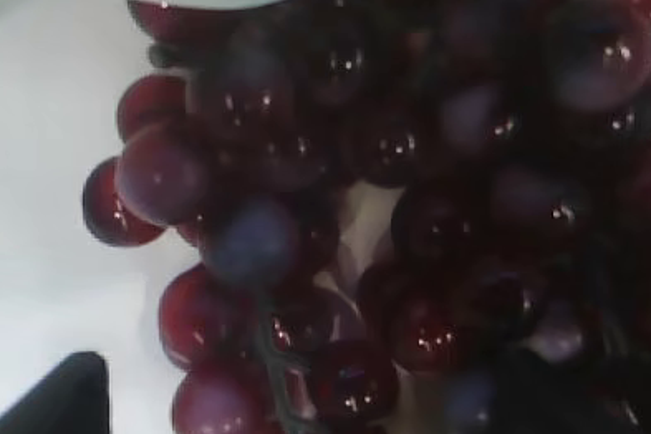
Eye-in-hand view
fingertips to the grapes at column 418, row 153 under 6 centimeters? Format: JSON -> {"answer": true}
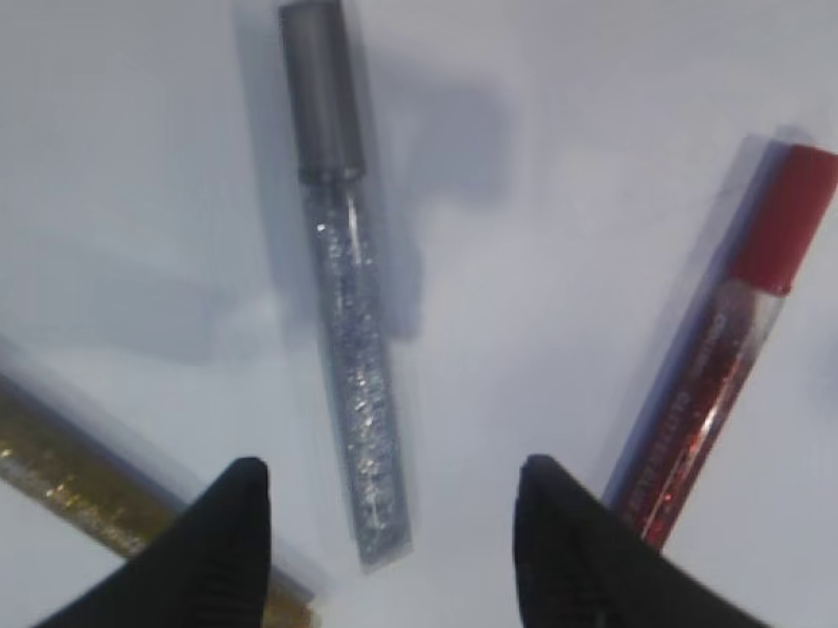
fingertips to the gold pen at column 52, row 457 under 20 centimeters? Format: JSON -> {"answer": true}
